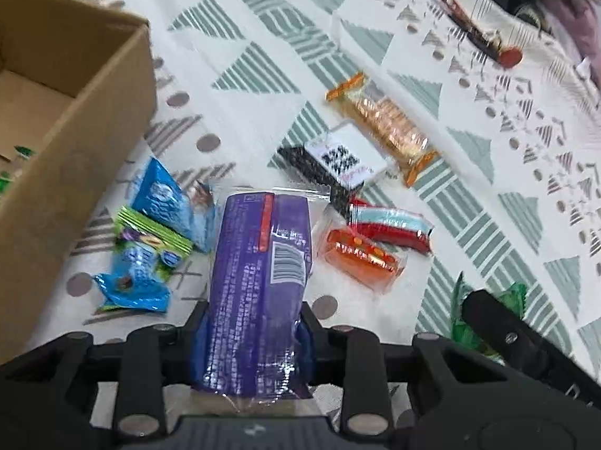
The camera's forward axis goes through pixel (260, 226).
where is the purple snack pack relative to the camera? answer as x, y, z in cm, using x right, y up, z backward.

(0.4, -1.5, -14.4)

